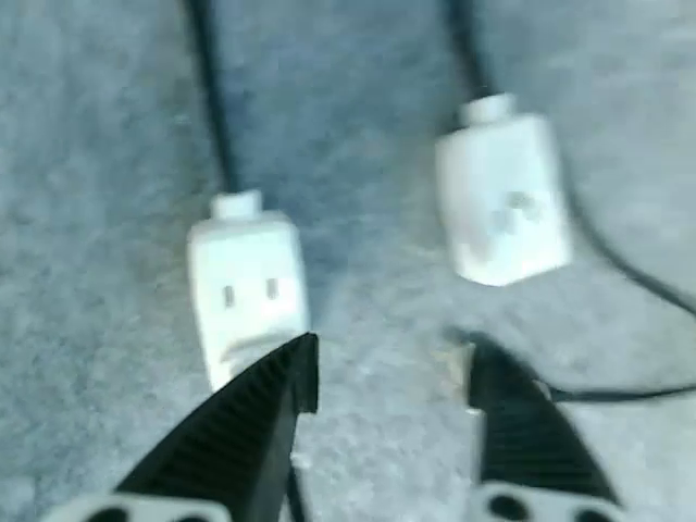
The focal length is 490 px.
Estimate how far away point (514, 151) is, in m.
0.14
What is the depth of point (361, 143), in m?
0.15
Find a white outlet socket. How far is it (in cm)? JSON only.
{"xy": [248, 299], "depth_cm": 13.6}
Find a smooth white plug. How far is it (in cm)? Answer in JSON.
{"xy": [502, 203], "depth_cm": 14.7}
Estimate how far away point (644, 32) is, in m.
0.17
